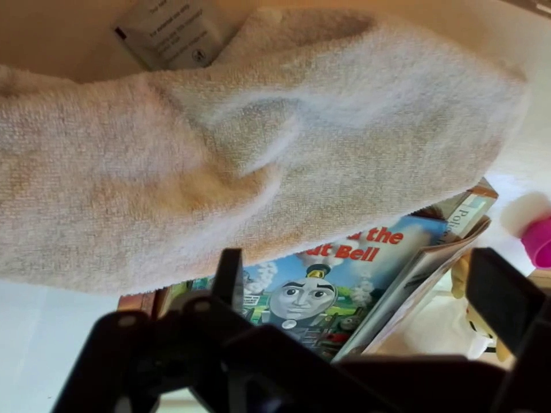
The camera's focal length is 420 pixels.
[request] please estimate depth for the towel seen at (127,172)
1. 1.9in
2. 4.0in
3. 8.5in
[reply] 3
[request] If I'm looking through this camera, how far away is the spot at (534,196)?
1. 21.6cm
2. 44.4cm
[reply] 2
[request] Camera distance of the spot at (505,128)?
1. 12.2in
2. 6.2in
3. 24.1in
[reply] 1
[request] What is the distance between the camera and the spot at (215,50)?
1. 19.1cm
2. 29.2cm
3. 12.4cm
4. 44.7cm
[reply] 2
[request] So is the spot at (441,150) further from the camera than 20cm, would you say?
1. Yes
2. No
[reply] 1
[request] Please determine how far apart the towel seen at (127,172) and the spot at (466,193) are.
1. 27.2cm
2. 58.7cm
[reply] 1
